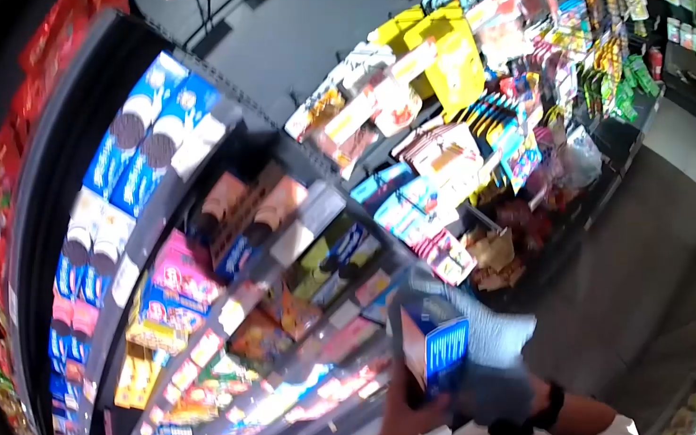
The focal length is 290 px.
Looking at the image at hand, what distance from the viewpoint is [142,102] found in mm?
286

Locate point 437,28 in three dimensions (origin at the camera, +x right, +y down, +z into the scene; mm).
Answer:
(194, -443, 547)

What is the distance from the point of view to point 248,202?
502 millimetres

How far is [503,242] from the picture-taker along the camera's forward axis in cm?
117.3

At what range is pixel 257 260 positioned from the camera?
0.490 meters

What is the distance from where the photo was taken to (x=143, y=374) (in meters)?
0.568

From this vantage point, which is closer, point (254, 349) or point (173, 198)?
point (173, 198)

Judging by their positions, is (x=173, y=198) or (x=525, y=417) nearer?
(x=525, y=417)

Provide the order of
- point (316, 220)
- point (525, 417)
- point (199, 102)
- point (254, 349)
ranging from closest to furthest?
point (525, 417) < point (199, 102) < point (316, 220) < point (254, 349)

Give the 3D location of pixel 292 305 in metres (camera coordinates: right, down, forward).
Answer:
(-0.129, 0.201, 0.642)

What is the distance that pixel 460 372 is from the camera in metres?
0.263

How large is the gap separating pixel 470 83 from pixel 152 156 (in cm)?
69.7

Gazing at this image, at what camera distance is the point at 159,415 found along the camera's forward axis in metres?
0.541

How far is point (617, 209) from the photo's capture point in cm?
103.0

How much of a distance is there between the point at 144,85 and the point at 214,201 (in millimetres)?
283

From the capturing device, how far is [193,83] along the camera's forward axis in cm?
31.0

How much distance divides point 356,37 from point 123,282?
734mm

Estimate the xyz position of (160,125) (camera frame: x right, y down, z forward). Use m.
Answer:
(-0.248, -0.128, 0.314)

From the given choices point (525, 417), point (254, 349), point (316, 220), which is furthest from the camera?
point (254, 349)

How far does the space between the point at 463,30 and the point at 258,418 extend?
1344 mm

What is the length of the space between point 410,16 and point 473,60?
217 millimetres

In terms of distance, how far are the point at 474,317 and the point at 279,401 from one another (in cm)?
84.1
